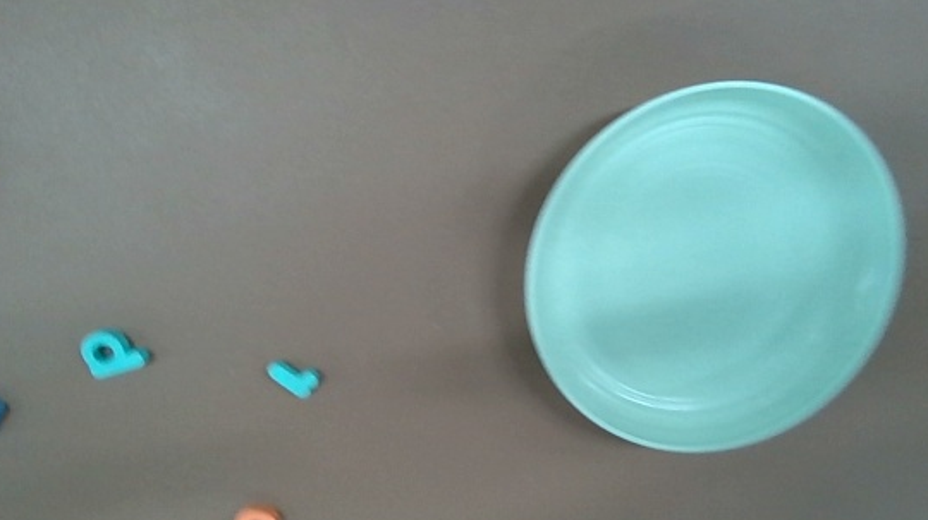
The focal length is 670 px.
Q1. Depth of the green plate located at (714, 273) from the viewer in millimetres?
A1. 365

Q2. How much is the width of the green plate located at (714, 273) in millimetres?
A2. 198

